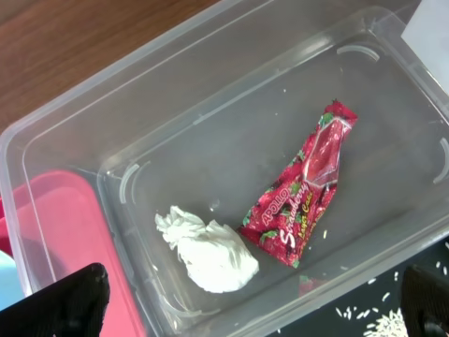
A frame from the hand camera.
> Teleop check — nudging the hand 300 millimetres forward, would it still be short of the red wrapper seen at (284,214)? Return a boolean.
false
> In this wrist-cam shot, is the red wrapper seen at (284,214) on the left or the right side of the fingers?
right
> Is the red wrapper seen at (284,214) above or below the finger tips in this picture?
above
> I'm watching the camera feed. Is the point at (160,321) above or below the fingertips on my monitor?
below
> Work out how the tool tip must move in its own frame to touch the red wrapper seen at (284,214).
24 millimetres right / 64 millimetres down / 133 millimetres forward
